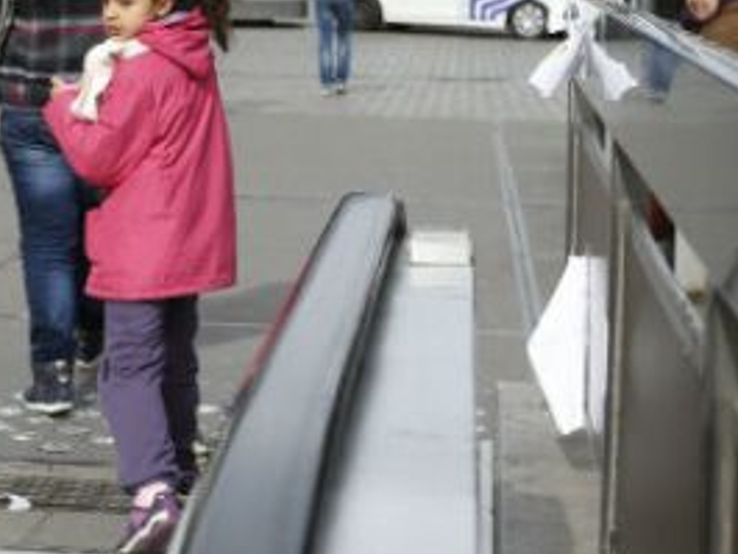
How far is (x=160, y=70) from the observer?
5.13 meters

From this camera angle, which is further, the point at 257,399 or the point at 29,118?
the point at 29,118

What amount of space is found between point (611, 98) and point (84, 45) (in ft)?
10.1

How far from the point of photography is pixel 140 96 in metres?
5.08

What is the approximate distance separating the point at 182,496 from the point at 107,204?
2.41 feet

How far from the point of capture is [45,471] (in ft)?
19.3

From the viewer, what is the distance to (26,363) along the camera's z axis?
7.36m

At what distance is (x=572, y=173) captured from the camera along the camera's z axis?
5765 mm

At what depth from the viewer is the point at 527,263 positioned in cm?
971

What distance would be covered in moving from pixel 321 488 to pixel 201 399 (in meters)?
5.24

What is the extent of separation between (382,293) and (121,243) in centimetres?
280

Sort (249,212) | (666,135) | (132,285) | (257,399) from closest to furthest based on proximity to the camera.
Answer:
(257,399)
(666,135)
(132,285)
(249,212)

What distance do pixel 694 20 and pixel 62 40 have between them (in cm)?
271

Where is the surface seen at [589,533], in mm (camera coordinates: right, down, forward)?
(528, 617, 5309)

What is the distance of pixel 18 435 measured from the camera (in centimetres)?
632

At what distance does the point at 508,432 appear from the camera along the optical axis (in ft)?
20.9

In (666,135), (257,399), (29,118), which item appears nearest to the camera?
(257,399)

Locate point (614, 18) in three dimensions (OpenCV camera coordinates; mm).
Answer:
(457, -485, 4065)

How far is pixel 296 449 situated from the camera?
1658 millimetres

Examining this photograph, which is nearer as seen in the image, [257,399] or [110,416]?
[257,399]

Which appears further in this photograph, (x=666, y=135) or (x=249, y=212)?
(x=249, y=212)

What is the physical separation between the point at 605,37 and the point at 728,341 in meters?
2.23

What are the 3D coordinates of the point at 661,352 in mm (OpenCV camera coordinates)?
(391, 100, 2949)
